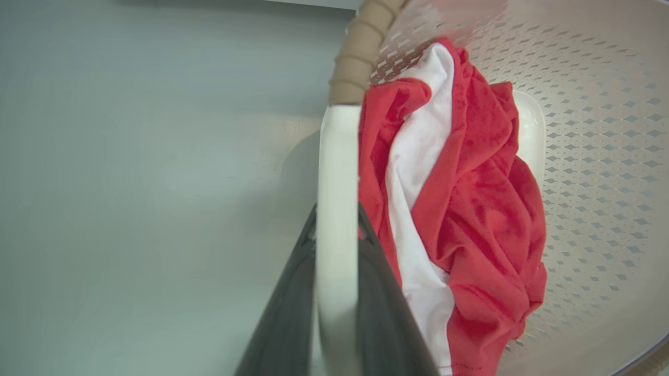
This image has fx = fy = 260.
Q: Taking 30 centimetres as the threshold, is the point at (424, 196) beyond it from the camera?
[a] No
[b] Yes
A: a
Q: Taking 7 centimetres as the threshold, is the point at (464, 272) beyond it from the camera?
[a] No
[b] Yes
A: b
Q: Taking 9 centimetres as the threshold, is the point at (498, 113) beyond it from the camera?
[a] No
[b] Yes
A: b
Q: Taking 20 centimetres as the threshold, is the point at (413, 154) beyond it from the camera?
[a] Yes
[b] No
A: b
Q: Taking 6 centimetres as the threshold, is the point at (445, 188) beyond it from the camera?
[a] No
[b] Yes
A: b
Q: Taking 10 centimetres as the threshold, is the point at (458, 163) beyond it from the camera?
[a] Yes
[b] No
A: a
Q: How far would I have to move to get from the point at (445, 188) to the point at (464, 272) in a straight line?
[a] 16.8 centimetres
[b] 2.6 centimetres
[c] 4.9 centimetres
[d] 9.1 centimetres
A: c
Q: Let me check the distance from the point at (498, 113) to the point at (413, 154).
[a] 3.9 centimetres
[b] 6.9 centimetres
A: b
